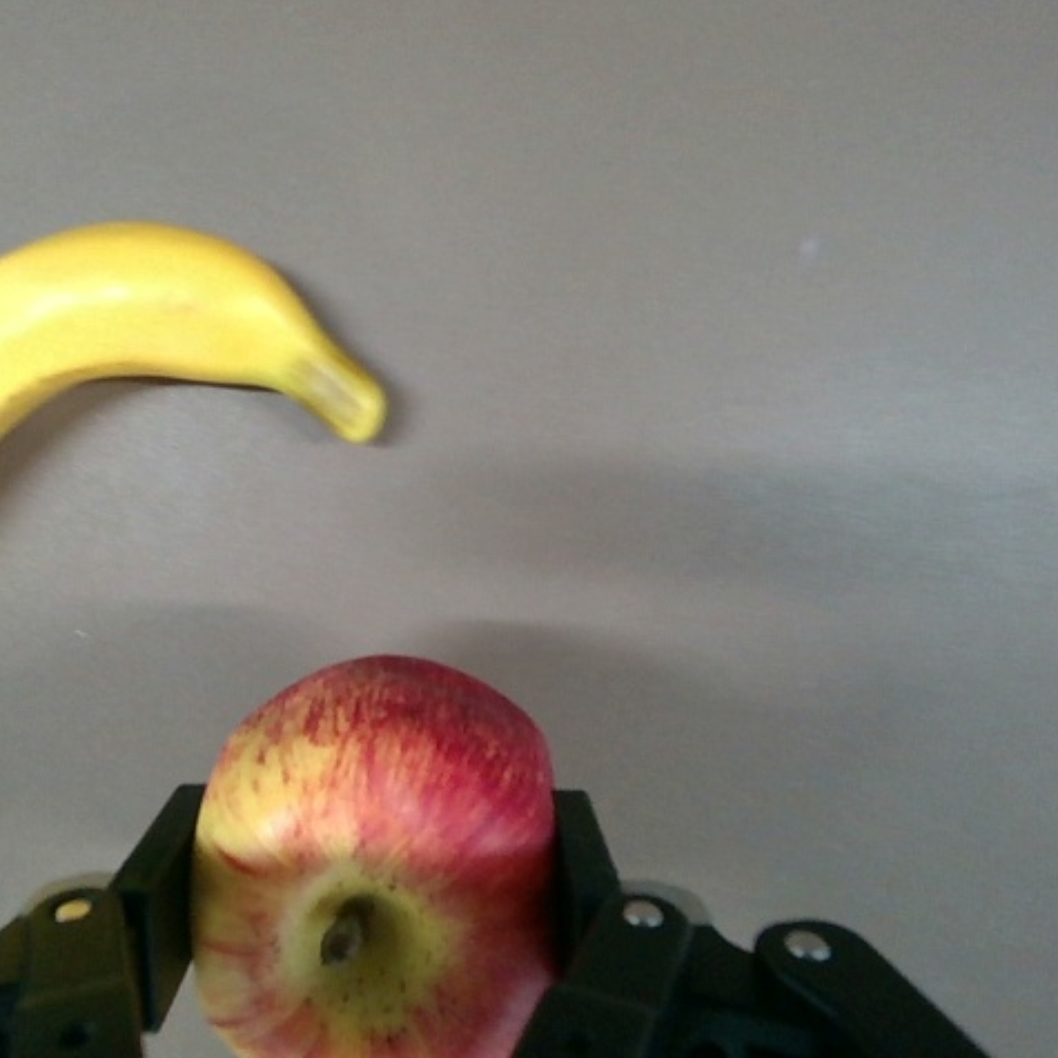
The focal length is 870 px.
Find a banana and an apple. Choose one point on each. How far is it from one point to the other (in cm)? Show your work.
Banana: pixel (108, 299), depth ≈ 20.8 cm
Apple: pixel (370, 914), depth ≈ 13.1 cm
Difference in the image plane ≈ 13.4 cm
Depth difference = 20.8 − 13.1 = 7.7 cm
Straight-line distance = √(difference in the image plane² + depth difference²) = √(13.4² + 7.7²) = 15.5 cm
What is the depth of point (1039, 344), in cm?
24.1
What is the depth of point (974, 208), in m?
0.239
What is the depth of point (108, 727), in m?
0.248
